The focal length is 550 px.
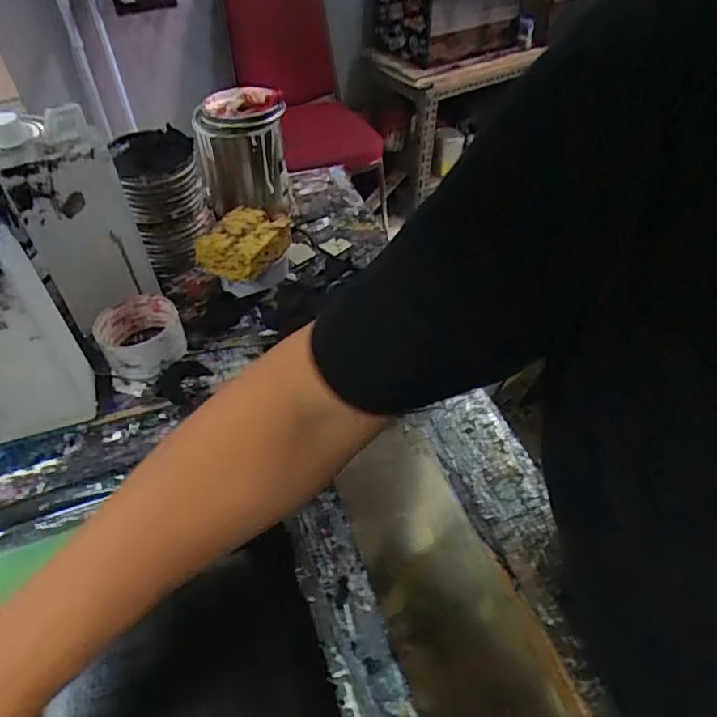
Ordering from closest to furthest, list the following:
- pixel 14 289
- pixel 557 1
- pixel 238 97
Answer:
pixel 14 289
pixel 238 97
pixel 557 1

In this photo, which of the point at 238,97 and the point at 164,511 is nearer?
the point at 164,511

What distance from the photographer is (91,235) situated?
0.541 meters

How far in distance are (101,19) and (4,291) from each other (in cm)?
156.1

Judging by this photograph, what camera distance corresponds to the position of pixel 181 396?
550mm

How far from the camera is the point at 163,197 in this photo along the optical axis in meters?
0.606

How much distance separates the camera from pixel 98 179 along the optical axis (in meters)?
0.503

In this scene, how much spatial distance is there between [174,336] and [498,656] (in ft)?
1.396

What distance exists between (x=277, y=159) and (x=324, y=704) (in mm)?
619

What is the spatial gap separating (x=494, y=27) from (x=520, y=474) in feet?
6.928

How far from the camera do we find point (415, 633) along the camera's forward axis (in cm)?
50.5

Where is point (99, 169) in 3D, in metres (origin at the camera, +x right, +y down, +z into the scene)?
(-0.235, -0.172, 0.498)

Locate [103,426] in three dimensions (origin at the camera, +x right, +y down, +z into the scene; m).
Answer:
(-0.249, 0.067, 0.534)

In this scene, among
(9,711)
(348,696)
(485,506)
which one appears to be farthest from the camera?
(485,506)

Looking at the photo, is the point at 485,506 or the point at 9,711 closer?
the point at 9,711

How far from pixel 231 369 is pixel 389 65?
1679 mm

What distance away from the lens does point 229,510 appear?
32.5 cm

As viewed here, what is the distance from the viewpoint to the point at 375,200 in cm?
223.8

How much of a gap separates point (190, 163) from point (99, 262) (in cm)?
15.1

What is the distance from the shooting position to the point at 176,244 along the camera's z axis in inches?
25.70

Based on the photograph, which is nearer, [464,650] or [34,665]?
[34,665]

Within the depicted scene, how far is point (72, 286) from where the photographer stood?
0.574 metres

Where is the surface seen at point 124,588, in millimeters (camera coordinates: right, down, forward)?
(-128, 126, 299)
